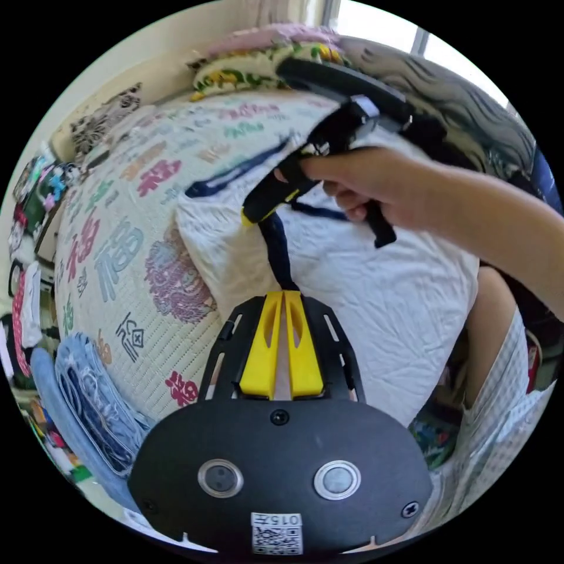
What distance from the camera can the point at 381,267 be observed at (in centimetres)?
20.2

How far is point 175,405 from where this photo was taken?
0.15 m

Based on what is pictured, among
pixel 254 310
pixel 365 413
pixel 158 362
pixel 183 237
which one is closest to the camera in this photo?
pixel 365 413

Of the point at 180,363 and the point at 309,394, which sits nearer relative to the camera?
the point at 309,394

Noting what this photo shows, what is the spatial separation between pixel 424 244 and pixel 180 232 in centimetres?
38.6

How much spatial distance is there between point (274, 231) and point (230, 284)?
0.09 meters

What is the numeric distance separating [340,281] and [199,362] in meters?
0.20

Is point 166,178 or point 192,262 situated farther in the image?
point 166,178

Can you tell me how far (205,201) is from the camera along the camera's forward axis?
0.731ft

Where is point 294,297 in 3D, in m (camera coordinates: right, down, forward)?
(0.007, 0.007, 0.114)

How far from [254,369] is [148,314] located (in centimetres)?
20.4

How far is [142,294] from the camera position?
185 mm

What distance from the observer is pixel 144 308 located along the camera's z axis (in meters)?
0.18

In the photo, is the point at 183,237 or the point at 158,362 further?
the point at 183,237

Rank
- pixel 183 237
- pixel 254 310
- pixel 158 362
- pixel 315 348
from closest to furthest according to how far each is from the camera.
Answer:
pixel 315 348
pixel 254 310
pixel 158 362
pixel 183 237

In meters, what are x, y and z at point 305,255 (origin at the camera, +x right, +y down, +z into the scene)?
(0.026, -0.040, 0.202)

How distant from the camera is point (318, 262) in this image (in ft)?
0.66

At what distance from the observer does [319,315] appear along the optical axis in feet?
0.32

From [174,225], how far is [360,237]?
27.8cm

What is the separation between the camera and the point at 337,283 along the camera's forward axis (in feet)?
0.64

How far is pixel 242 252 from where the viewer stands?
199 mm

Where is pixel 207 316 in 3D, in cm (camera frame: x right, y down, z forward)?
(-9.2, 3.5, 18.1)

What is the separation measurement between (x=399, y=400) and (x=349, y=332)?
0.426 ft
